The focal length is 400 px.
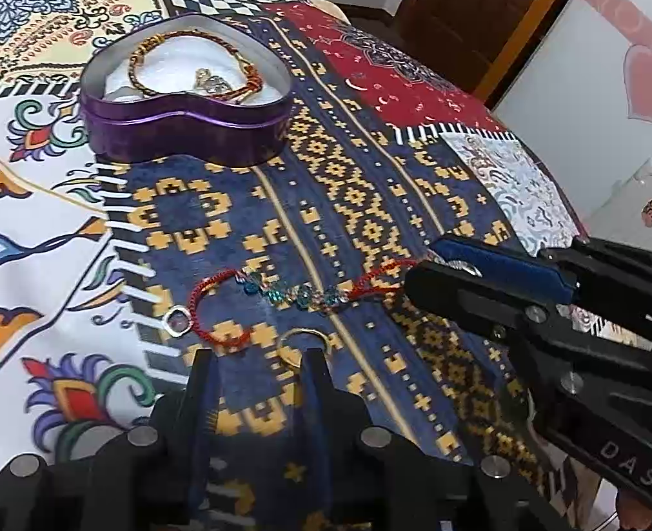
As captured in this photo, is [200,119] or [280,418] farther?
[200,119]

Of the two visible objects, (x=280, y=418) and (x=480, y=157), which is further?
(x=480, y=157)

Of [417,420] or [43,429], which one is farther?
[417,420]

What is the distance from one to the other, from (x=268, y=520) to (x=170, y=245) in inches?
4.08

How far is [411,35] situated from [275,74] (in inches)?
81.92

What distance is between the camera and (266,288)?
0.147 m

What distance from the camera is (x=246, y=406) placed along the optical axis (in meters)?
0.122

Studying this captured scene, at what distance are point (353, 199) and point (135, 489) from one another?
5.84 inches

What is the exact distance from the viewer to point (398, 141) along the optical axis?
22.0cm

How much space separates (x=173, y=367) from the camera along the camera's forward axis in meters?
0.119

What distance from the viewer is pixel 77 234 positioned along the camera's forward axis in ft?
0.426

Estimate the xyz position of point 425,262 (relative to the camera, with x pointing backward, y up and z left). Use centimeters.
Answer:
(-13.9, 0.1, -3.6)

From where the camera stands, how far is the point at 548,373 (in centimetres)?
9.2

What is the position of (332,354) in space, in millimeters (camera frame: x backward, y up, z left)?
(-141, -32, -3)

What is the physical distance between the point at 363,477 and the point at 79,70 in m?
0.238

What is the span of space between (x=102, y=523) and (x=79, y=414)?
4.7 centimetres

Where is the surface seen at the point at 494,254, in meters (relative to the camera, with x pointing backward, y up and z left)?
(-0.142, 0.004, -0.065)

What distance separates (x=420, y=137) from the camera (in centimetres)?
23.0

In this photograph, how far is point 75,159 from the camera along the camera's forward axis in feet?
0.497

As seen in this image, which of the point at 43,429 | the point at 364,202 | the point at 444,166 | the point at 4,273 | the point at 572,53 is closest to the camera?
the point at 43,429

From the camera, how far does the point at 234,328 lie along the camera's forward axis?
0.445ft

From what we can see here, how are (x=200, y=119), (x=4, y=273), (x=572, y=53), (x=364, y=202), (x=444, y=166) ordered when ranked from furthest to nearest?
(x=572, y=53)
(x=444, y=166)
(x=364, y=202)
(x=200, y=119)
(x=4, y=273)

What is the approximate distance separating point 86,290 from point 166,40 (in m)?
0.138
